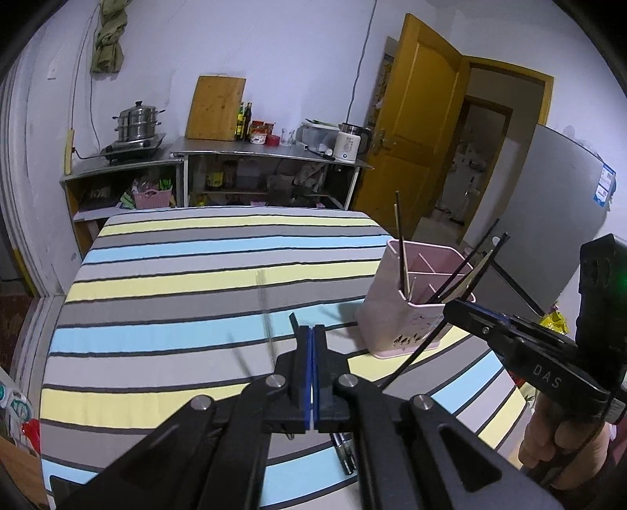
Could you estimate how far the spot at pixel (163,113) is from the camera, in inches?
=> Estimated at 41.3 inches.
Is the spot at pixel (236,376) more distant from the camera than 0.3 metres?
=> no
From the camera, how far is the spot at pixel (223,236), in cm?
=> About 47.7 centimetres.
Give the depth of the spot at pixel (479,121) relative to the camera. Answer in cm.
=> The spot at pixel (479,121) sits about 226.8 centimetres away.
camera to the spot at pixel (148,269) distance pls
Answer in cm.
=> The depth is 34.9 centimetres.
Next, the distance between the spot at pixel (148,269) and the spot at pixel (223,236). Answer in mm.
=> Looks like 175 millimetres.
